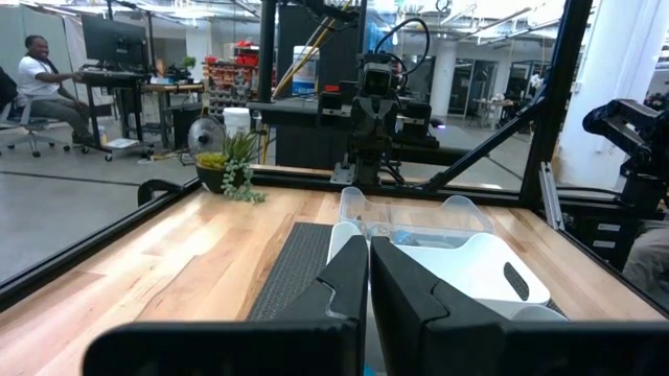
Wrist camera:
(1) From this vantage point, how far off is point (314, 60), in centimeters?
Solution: 135.9
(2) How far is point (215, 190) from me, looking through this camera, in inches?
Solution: 29.2
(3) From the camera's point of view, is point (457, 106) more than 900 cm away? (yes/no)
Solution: No
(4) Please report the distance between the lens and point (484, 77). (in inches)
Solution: 159.9
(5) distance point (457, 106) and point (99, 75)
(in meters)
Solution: 3.901
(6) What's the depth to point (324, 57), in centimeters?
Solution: 136.5
